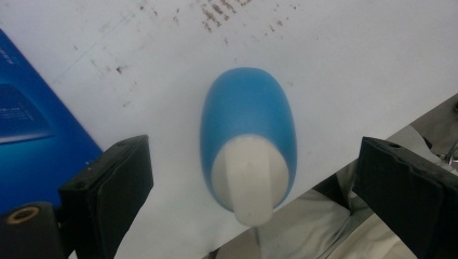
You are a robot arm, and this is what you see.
Any idea how wide the white cap at (250, 175) is? A rough figure will do. Say it as you would aloud. three centimetres
At what distance from the camera does the blue box at (48, 148) appear? A rough figure will do. Say it as you would aloud. twenty-three centimetres
Depth reading at the white cap at (250, 175)? A rough figure will do. Say it as you would aloud. nine centimetres
